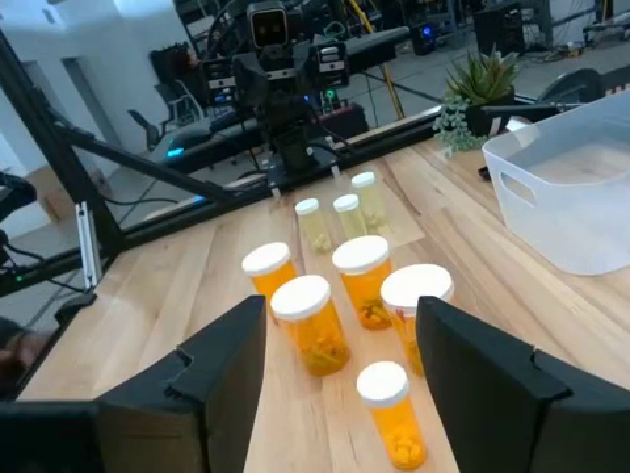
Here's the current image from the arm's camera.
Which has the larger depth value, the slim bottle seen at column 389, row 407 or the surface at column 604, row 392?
the slim bottle seen at column 389, row 407

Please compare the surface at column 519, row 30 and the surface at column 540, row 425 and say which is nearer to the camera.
the surface at column 540, row 425

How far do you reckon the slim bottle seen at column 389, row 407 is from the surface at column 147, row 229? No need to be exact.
655 millimeters

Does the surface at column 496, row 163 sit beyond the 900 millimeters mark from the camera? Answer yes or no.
no

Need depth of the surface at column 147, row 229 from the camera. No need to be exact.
767 millimeters

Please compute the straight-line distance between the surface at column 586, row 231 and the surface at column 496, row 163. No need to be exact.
97 millimeters

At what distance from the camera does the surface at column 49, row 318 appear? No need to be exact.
597 millimeters

